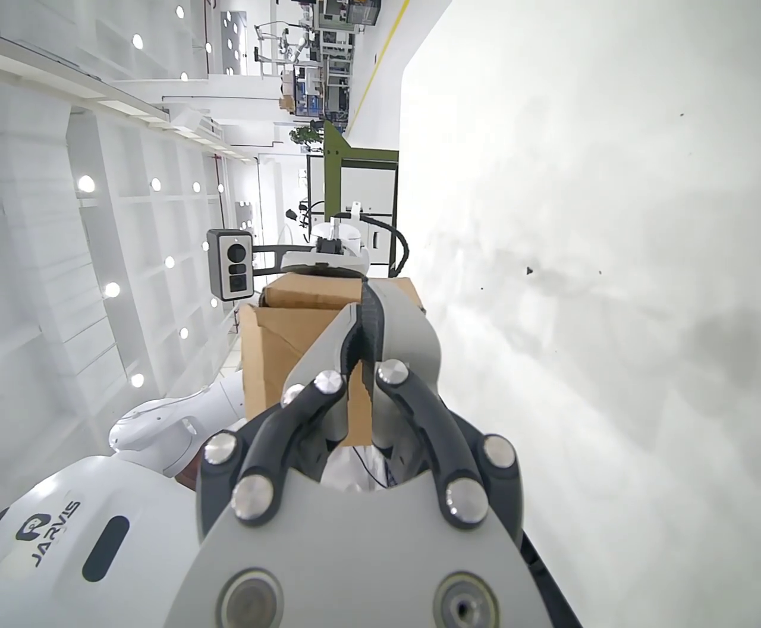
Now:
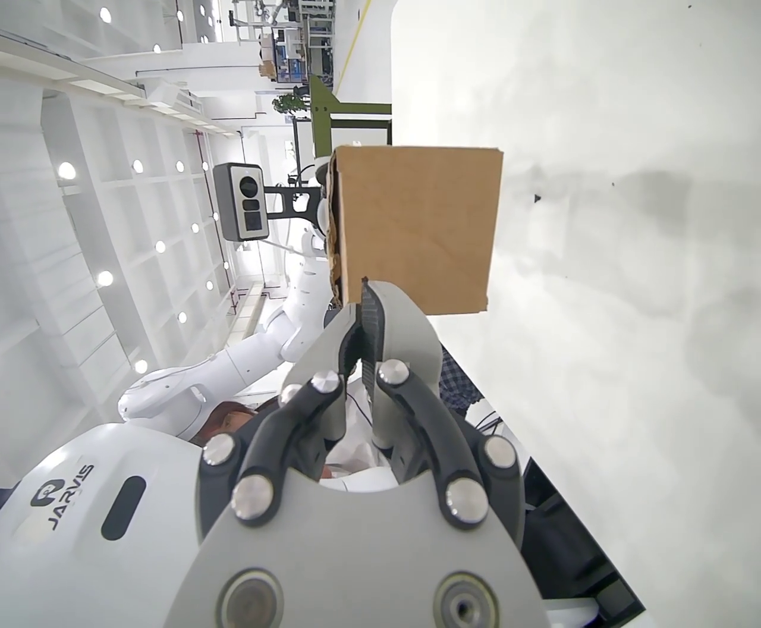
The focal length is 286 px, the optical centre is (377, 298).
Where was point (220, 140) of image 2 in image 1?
[237, 165]
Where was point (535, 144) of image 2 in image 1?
[528, 222]
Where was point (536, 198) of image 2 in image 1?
[528, 271]
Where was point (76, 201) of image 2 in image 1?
[92, 213]
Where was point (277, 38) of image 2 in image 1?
[298, 75]
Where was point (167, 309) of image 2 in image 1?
[169, 324]
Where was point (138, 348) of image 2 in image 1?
[136, 361]
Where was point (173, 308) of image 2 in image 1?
[176, 324]
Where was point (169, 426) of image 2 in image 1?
[157, 459]
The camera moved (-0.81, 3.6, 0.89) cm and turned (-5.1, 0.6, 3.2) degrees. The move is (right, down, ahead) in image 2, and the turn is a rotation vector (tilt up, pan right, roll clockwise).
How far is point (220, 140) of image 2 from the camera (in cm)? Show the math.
Match in image 1: (237, 165)
Lens distortion: small
Corrected for the turn = (237, 165) rotated by (5.1, -0.6, -3.2) degrees = (218, 141)
Shift in x = 218 - 220 = -2 px, too small to triangulate
Estimated depth ≈ 535.2 cm
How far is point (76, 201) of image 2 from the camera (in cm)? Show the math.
Match in image 1: (92, 213)
Lens distortion: too large to triangulate
Estimated depth ≈ 330.5 cm
